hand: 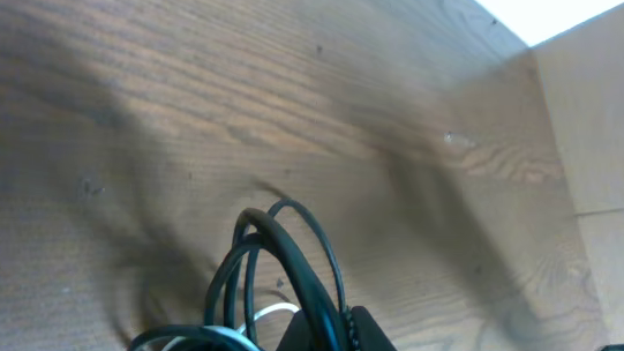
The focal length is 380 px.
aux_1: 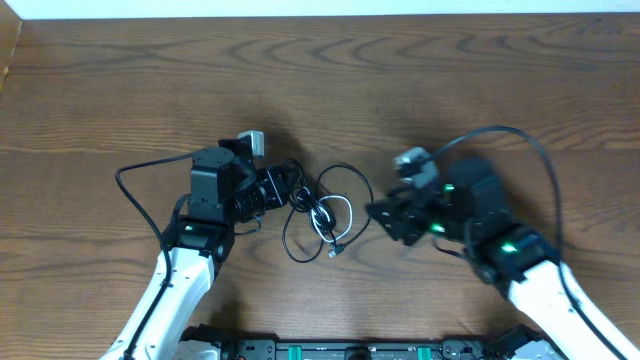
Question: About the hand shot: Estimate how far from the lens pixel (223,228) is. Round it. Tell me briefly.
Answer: The camera is 24 cm from pixel (223,228).

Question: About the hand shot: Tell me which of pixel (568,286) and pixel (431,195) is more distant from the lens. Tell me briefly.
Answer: Looks like pixel (568,286).

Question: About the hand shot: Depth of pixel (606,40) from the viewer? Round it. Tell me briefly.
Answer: That's 77 cm.

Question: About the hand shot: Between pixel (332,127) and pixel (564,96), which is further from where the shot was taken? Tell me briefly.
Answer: That would be pixel (564,96).

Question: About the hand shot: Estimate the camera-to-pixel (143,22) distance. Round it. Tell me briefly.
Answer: Looks like 24 cm.

